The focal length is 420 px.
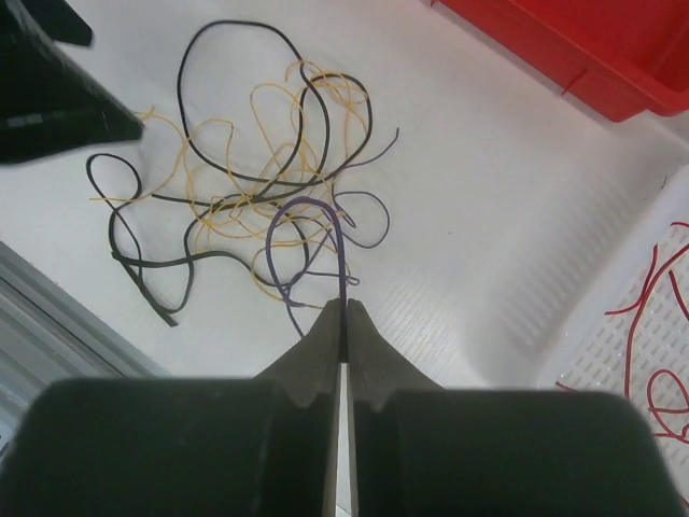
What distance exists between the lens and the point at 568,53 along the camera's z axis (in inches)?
13.02

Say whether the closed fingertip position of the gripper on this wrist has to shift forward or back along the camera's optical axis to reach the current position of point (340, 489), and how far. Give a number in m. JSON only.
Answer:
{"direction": "back", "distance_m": 0.041}

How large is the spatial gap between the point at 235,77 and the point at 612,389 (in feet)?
1.475

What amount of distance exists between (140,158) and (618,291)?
0.412 metres

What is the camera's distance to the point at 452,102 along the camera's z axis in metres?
0.398

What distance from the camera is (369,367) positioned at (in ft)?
0.276

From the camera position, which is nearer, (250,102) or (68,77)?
(68,77)

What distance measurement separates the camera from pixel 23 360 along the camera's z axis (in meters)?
0.386

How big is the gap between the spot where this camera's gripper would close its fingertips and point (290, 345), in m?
0.249

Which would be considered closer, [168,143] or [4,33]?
[4,33]

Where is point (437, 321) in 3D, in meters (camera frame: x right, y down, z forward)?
(0.083, 0.061, 0.384)

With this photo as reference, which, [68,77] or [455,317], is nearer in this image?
[68,77]

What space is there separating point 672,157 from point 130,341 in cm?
53.7

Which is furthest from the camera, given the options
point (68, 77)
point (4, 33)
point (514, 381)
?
point (514, 381)

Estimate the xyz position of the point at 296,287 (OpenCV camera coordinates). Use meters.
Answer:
(-0.047, 0.029, 0.387)

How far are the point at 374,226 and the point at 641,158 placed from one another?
0.261 metres

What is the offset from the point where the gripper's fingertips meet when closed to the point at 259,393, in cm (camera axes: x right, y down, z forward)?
(-0.6, -0.6, -11.5)

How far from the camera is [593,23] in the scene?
0.398 metres

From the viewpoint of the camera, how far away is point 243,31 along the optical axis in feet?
1.311

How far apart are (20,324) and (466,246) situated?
0.425 meters

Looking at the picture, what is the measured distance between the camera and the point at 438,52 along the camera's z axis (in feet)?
1.315

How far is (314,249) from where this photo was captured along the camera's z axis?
1.272 ft

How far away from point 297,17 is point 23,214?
1.054 ft

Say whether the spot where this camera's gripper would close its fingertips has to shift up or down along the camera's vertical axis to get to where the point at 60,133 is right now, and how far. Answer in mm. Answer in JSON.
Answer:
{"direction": "up", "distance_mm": 76}

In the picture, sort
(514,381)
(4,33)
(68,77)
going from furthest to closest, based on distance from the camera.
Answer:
(514,381) → (68,77) → (4,33)

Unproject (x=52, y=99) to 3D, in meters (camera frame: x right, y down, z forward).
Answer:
(-0.134, -0.070, 0.188)

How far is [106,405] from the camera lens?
0.032 m
